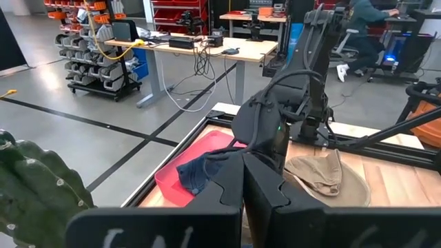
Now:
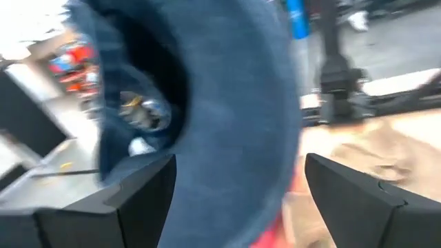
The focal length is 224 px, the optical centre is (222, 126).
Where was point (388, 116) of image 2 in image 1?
[339, 150]
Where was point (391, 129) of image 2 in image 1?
[336, 159]
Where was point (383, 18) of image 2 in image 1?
[360, 77]
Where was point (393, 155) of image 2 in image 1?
[332, 178]
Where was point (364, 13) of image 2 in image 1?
[346, 67]
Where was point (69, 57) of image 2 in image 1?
out of view
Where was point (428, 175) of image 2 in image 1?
[349, 198]
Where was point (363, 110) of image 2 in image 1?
[324, 140]
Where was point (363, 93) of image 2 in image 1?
[329, 128]
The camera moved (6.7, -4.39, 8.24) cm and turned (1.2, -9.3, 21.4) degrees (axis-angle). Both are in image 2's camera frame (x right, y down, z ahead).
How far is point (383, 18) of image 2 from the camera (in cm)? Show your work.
In image 1: (360, 77)
Lens distortion: small
Corrected for the turn = (360, 77) rotated by (-1.2, 9.3, -21.4) degrees = (383, 17)
Disparity in y = 17 − 18 = -1 px, too small to triangulate
Depth ≈ 350.0 cm
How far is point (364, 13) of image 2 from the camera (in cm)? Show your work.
In image 1: (346, 67)
Lens distortion: small
Corrected for the turn = (346, 67) rotated by (-1.2, 9.3, -21.4) degrees = (363, 14)
Disparity in x = 363 − 364 = -1 px, too small to triangulate
Depth ≈ 355.2 cm
